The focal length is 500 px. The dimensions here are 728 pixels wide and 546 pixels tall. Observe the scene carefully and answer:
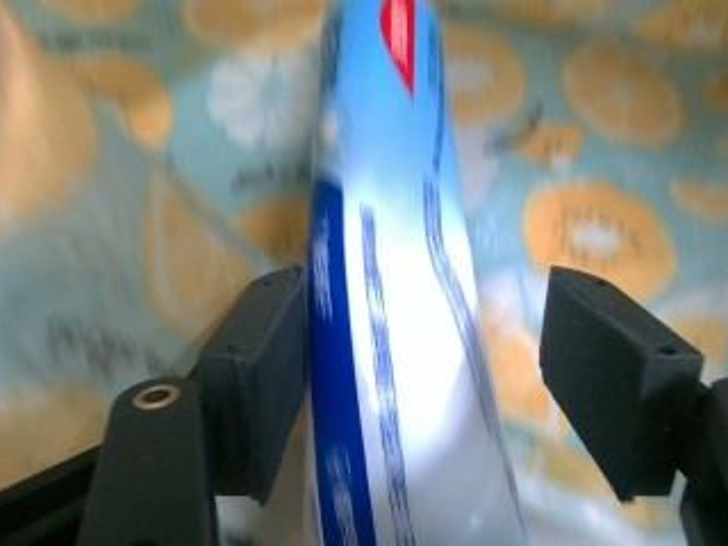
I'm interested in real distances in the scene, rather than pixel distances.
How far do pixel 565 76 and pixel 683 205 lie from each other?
0.061 m

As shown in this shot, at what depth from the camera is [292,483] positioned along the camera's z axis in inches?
3.68

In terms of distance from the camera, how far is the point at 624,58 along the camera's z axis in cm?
18.1

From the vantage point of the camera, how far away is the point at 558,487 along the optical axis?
118 millimetres

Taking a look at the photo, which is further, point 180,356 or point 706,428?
point 180,356

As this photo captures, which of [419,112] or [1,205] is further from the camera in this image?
[1,205]

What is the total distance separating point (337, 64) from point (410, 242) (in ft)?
0.137

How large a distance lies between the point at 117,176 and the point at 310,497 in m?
0.105

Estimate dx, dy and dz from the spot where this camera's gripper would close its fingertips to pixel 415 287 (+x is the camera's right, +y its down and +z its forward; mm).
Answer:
(-5, -5, -28)

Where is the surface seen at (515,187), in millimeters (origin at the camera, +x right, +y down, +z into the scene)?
(48, -27, 153)

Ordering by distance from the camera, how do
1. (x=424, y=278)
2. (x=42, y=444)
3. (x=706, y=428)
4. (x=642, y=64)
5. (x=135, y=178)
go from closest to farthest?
(x=706, y=428) → (x=424, y=278) → (x=42, y=444) → (x=135, y=178) → (x=642, y=64)

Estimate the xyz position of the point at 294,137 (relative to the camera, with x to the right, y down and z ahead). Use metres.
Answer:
(-0.021, -0.041, 0.152)

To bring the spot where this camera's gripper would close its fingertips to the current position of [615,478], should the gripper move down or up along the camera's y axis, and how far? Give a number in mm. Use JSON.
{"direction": "down", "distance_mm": 25}

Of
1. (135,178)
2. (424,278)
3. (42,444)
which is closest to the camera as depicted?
(424,278)

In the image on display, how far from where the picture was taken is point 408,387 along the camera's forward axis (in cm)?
7.9

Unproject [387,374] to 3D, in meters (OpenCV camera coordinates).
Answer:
(0.004, 0.016, 0.080)

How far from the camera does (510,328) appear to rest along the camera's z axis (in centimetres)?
13.4

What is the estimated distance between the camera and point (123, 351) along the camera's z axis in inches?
4.71

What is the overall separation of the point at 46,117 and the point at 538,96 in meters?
0.154

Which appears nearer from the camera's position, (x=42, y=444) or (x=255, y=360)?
(x=255, y=360)

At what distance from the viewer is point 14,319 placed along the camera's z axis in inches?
4.69

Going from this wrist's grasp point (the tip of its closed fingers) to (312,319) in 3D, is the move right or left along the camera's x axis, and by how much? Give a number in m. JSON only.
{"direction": "left", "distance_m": 0.023}

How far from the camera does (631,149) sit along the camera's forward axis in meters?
0.164

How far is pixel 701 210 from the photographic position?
15.6cm

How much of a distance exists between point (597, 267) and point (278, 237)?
0.306ft

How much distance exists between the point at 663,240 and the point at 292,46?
0.445 feet

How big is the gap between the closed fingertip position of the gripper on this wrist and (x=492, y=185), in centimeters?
5.9
